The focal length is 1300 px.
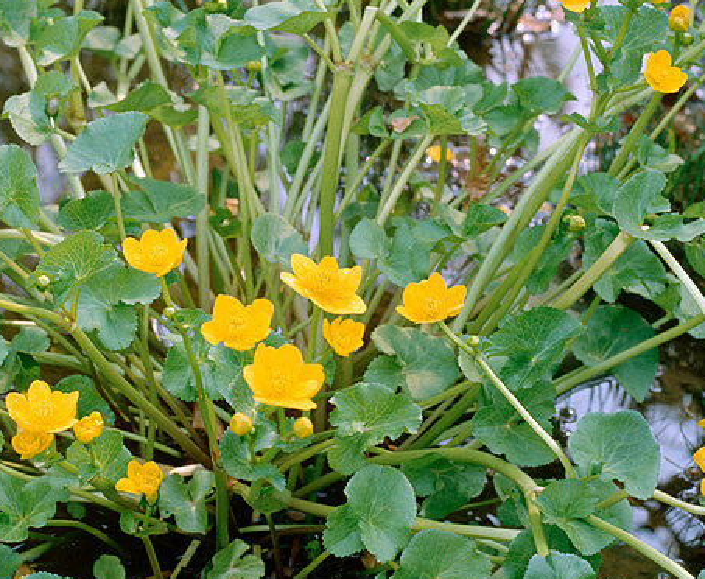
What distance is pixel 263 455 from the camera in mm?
1769

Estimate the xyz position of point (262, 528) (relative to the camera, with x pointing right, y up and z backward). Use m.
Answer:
(-0.15, -0.39, -2.10)

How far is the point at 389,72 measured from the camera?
95.2 inches

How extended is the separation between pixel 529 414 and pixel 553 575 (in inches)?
10.2

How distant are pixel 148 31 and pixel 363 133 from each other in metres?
0.48

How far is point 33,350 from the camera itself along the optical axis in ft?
6.56

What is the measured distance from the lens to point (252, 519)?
2.28m

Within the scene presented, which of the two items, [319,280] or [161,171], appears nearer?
[319,280]

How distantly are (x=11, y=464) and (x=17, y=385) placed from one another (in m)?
0.13

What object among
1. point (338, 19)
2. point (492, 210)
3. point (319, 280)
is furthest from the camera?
point (338, 19)

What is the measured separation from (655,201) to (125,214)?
0.80 meters

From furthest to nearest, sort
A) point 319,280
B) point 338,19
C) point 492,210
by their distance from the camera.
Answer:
point 338,19 → point 492,210 → point 319,280

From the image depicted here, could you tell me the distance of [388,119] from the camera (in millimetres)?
2223

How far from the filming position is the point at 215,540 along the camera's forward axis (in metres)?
2.25

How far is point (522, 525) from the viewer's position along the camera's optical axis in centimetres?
202

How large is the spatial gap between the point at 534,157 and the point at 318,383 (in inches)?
35.3

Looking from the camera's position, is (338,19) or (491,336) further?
(338,19)

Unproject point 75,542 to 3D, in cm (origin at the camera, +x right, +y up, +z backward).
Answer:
(-50, -46, -231)

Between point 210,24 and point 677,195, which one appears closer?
point 210,24

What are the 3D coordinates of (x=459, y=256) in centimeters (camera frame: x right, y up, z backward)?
(22, 7, -275)

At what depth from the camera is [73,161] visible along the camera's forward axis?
1.95 metres

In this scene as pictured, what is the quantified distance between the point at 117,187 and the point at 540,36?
1739mm

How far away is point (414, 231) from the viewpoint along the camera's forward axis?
6.70ft
